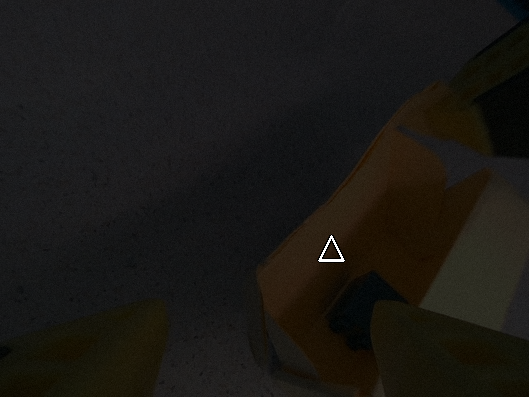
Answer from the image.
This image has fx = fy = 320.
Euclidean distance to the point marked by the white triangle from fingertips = 4 inches.
